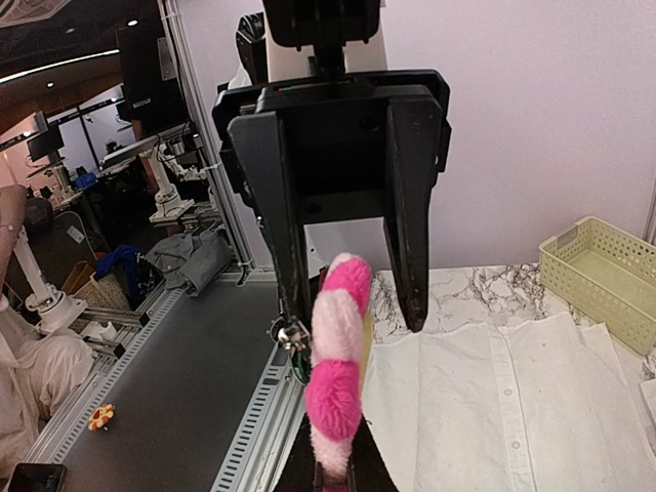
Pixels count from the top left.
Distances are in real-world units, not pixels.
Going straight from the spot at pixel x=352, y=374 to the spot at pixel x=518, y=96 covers 65.9 cm.
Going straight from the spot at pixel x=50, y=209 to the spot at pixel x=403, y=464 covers 179.9 cm.
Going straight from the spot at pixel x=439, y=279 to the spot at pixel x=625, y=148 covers 50.5 cm.
